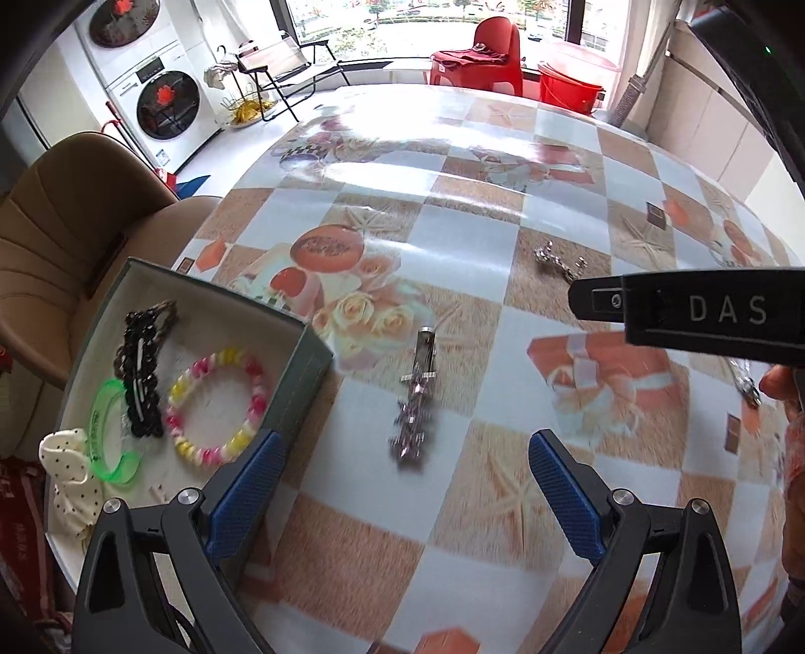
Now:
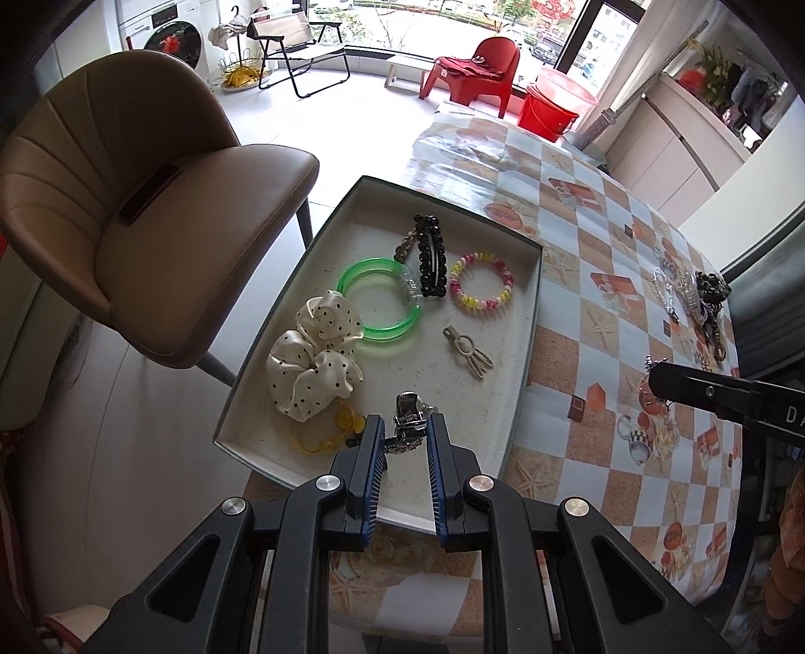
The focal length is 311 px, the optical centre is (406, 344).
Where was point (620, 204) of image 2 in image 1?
[637, 167]
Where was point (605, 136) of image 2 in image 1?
[640, 108]
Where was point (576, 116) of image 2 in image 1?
[601, 89]
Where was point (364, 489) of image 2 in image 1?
on the gripper
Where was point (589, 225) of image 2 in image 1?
[557, 216]
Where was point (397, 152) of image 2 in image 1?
hidden
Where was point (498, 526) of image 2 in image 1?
on the gripper
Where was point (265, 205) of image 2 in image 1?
hidden
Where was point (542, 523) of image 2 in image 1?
on the gripper
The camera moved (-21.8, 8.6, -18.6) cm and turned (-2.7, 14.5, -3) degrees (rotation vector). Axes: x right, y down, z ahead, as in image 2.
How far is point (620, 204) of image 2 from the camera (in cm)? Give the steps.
Same point in image 1: (637, 167)
Lens distortion: too large to triangulate
Estimated depth ≈ 42.2 cm
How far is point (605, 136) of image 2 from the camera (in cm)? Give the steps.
Same point in image 1: (640, 108)
Lens distortion: too large to triangulate
Estimated depth ≈ 126.2 cm
